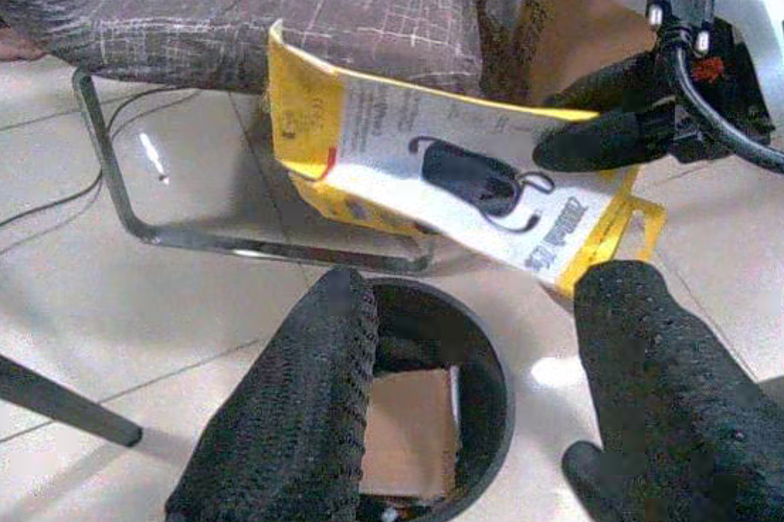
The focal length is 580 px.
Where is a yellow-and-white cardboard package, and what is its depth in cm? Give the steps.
Pixel: (376, 149)
Endpoints: (271, 114), (659, 227)
Apparent size = √((659 - 271)² + (227 - 114)²) = 404 px
Actual size ≈ 18.8 cm
Depth = focal length × actual size / apparent size = 580 × 18.8 / 404 = 27.0 cm
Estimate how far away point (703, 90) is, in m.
0.199
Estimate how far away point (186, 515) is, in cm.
5.7
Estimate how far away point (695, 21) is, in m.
0.168
